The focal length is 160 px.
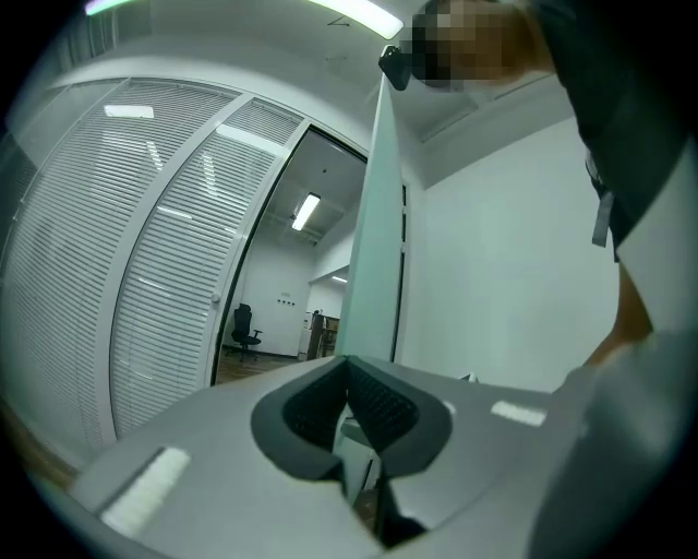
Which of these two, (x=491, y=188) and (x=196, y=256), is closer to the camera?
(x=196, y=256)

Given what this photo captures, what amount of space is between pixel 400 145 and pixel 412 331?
1.590m

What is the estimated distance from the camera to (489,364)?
604 millimetres

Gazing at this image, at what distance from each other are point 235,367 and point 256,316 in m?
1.346

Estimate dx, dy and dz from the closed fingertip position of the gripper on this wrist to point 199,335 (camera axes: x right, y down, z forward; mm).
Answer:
(-525, 153, 326)

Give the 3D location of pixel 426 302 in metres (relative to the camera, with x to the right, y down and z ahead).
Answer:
(0.520, 0.178, 1.028)

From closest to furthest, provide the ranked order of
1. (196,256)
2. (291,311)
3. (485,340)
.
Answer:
(196,256), (485,340), (291,311)

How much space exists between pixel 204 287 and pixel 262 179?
52.1cm

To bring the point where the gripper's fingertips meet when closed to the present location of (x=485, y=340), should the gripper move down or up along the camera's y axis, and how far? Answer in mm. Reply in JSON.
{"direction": "down", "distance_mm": 266}

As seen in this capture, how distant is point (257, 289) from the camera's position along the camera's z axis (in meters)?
3.390

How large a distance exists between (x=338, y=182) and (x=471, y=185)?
235.9 centimetres

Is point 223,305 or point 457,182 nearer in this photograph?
point 223,305

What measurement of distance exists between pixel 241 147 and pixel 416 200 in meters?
1.187

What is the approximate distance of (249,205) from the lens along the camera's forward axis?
596 millimetres

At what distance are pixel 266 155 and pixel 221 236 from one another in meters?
0.471

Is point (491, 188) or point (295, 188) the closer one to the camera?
point (491, 188)

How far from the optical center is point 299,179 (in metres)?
2.716

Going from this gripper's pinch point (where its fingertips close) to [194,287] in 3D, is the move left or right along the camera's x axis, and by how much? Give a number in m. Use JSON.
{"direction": "left", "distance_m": 0.550}

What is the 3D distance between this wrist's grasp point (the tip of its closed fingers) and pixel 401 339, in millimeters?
865

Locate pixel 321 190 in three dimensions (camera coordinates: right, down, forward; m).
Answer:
(-0.528, -1.646, 2.934)

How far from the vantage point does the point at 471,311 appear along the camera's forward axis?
760 mm

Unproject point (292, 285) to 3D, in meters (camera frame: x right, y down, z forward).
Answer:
(-1.350, 0.225, 3.861)

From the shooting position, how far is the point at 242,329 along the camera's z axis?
2.783m

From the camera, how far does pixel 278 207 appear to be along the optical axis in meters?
3.358

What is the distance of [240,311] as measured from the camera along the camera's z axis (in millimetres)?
2846

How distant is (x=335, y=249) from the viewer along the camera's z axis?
10.184ft

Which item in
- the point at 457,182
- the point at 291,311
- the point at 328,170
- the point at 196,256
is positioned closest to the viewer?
the point at 196,256
